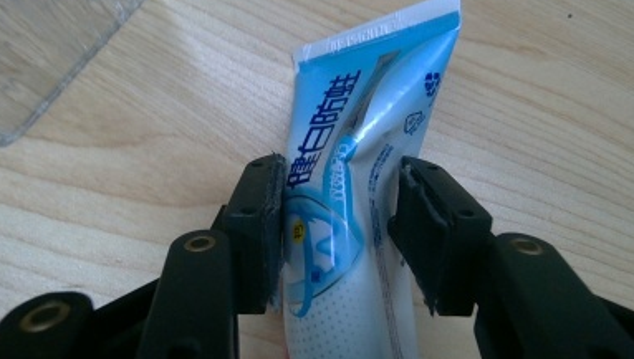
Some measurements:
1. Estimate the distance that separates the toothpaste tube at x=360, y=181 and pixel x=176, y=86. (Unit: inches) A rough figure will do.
3 inches
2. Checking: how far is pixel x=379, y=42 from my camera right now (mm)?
102 millimeters
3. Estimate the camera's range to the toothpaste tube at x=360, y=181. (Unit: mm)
88 millimeters
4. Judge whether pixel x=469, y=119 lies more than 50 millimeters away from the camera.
Yes
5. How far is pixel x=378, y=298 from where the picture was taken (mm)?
72 millimeters
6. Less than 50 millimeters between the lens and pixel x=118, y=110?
No
